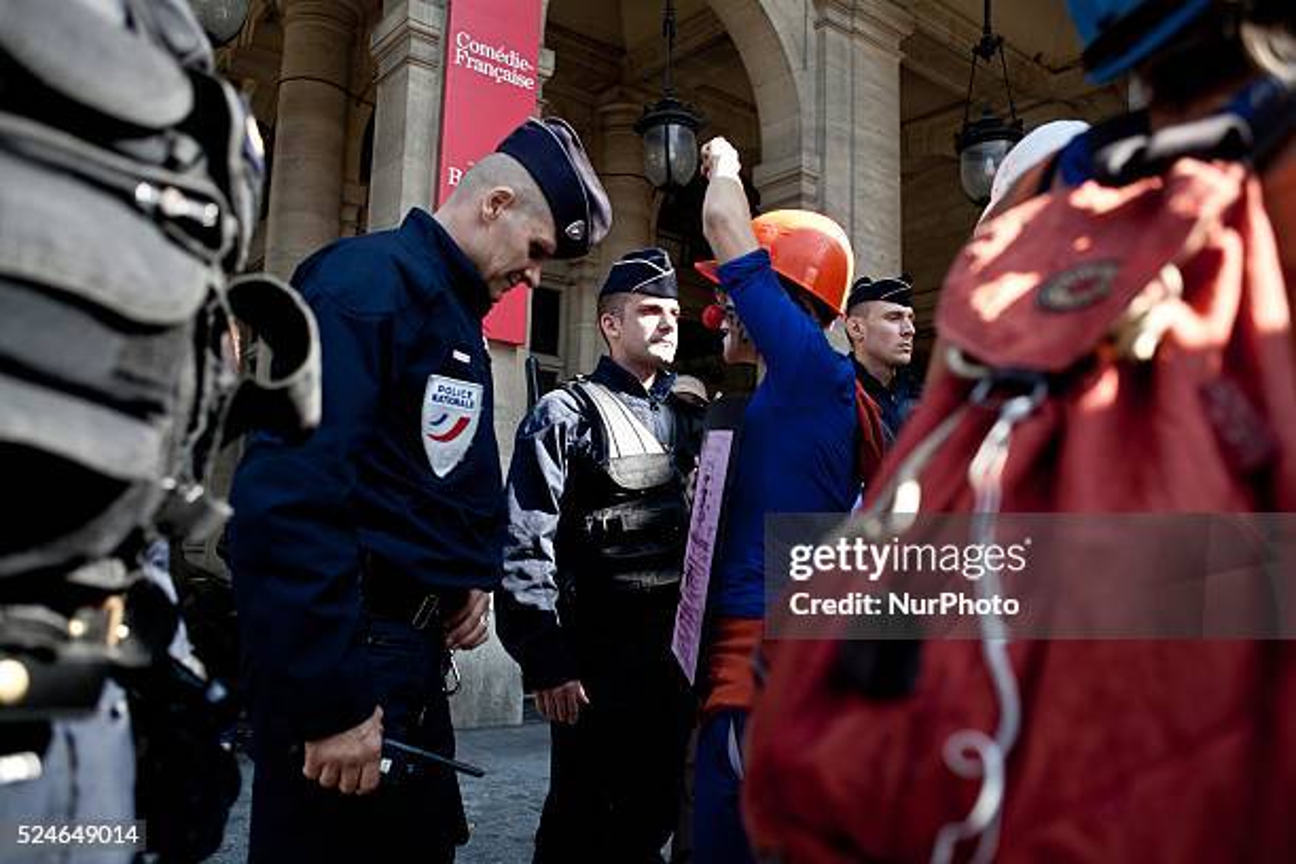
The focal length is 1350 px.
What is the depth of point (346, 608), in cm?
151.7
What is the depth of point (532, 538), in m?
2.26
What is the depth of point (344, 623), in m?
1.51
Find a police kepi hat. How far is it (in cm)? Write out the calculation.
Pixel: (562, 183)
Opposite edges: (530, 119), (594, 244)
Size in pixels = √((594 - 530)² + (244 - 119)²) = 140 px
Actual size ≈ 20.1 cm
Depth = focal length × actual size / size in pixels = 1350 × 20.1 / 140 = 193.8 cm
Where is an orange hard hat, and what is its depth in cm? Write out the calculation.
Pixel: (803, 255)
Opposite edges: (699, 261), (852, 272)
Size in pixels = √((852 - 699)² + (272 - 261)²) = 153 px
Actual size ≈ 24.9 cm
Depth = focal length × actual size / size in pixels = 1350 × 24.9 / 153 = 219.7 cm
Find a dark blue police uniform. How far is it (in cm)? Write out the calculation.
Pixel: (369, 534)
Opposite edges: (325, 852), (414, 210)
Size in pixels = √((414 - 325)² + (852 - 210)²) = 648 px
Actual size ≈ 79.4 cm
Depth = focal length × actual size / size in pixels = 1350 × 79.4 / 648 = 165.4 cm
